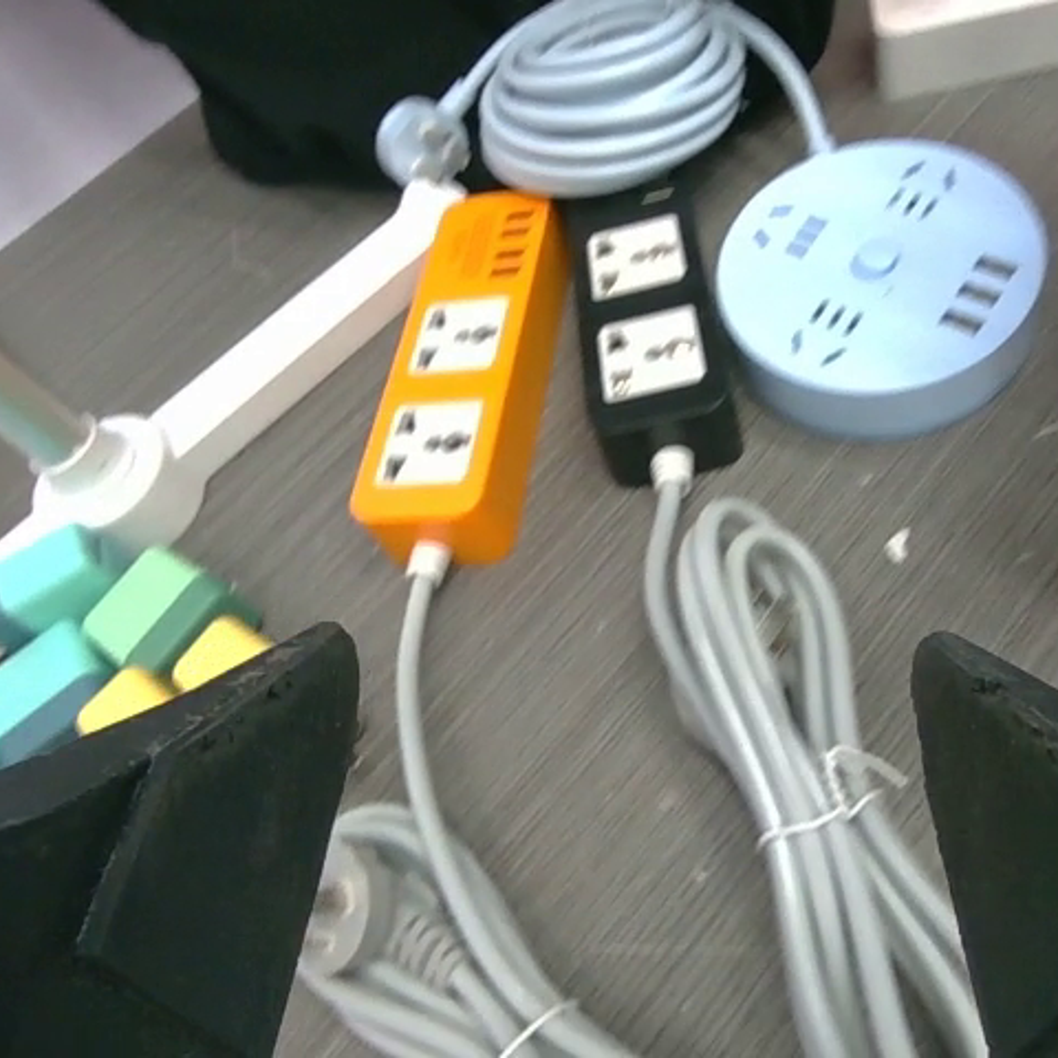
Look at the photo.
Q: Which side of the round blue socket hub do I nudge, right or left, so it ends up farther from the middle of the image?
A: left
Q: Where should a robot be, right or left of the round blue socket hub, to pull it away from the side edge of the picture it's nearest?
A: left
